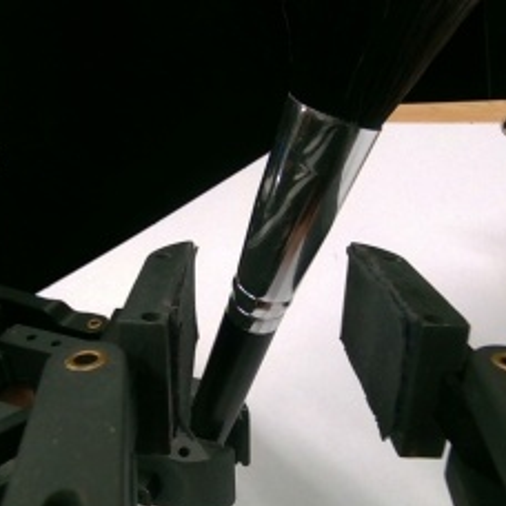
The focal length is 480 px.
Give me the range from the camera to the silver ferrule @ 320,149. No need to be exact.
Around 8 centimeters.
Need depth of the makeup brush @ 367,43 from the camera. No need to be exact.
6 centimeters or so.
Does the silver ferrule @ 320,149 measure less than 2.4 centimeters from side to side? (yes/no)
yes
